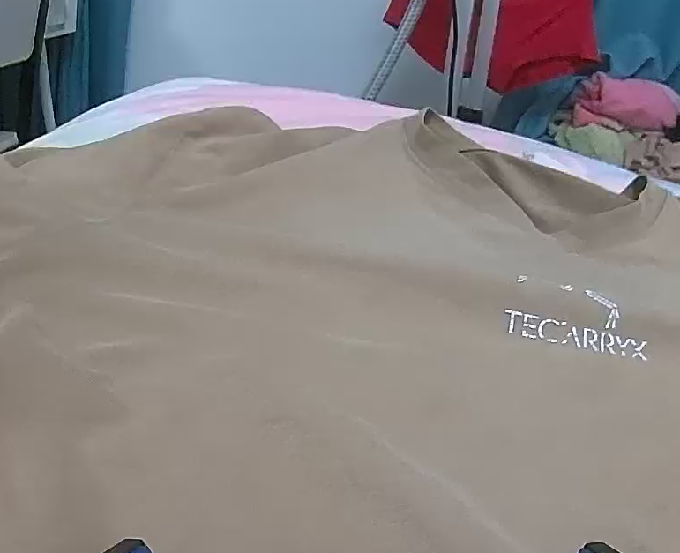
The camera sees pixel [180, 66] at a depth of 167.3 centimeters.
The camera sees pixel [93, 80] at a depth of 167.3 centimeters.
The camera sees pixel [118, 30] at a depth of 162.4 centimeters.
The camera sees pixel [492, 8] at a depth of 110.2 centimeters.
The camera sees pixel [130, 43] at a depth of 167.4 centimeters.
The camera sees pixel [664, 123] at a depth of 118.5 centimeters.
